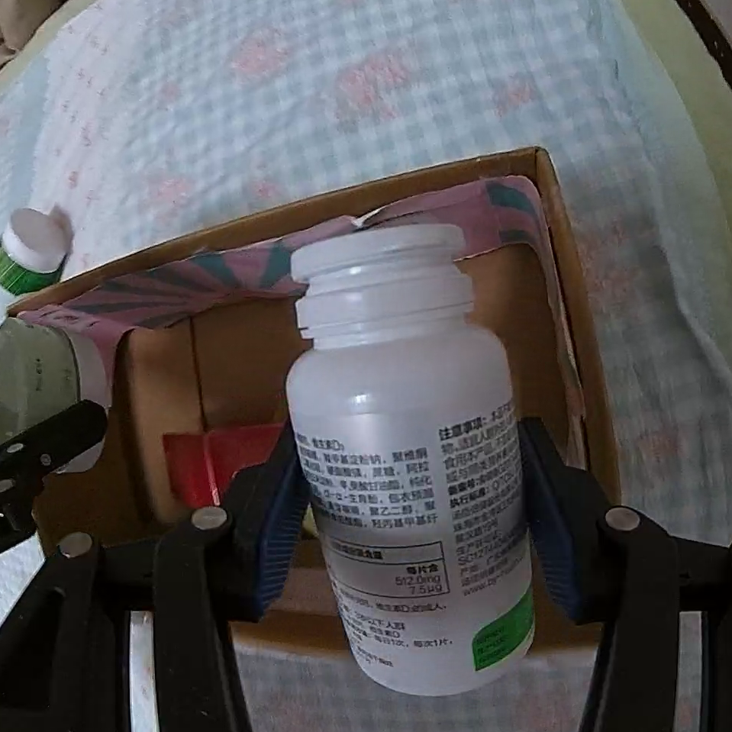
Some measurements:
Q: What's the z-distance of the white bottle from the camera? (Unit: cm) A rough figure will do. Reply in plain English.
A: Looks like 8 centimetres.
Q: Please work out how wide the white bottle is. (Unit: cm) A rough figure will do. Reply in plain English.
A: Something like 5 centimetres.
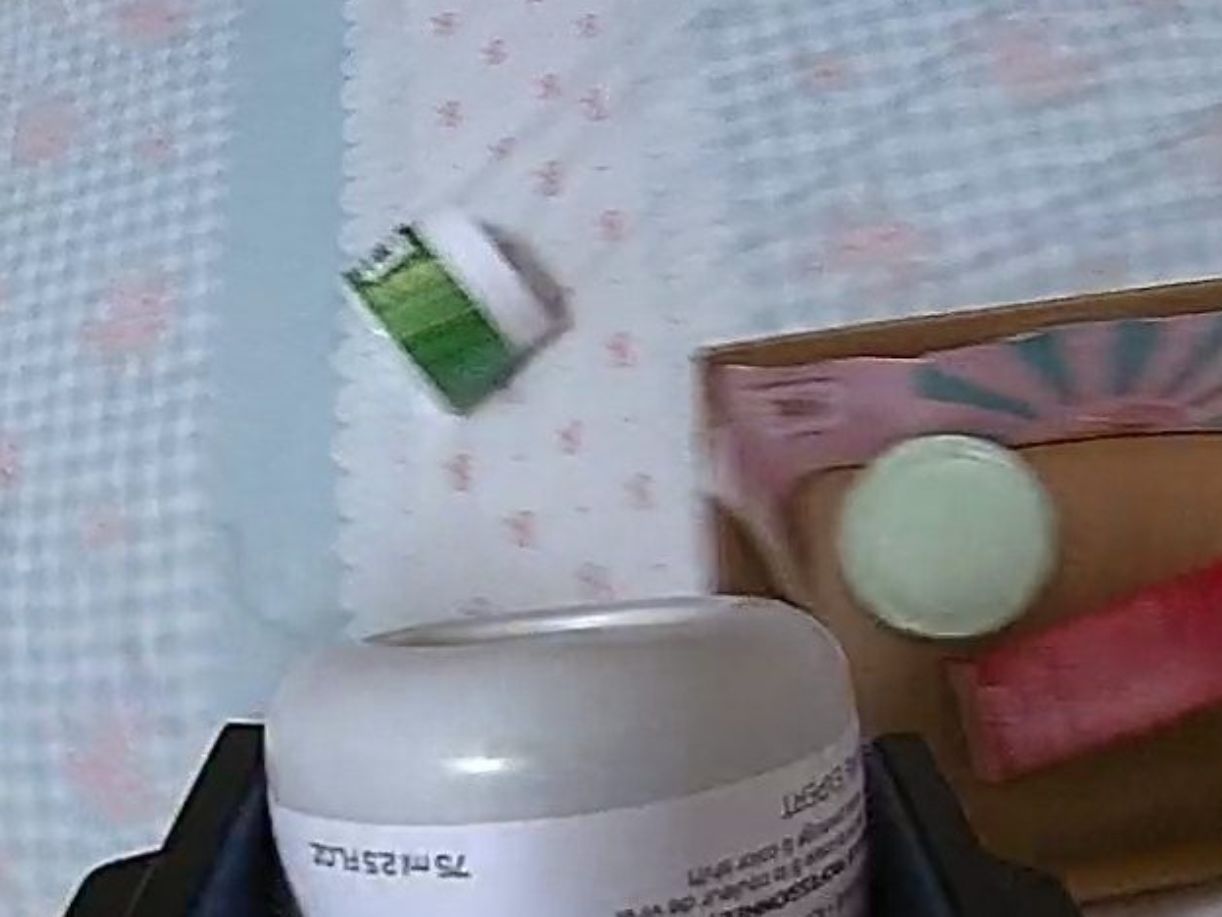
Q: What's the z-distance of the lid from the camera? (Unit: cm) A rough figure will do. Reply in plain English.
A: Looks like 37 centimetres.
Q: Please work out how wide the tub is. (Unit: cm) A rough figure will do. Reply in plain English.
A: Something like 7 centimetres.
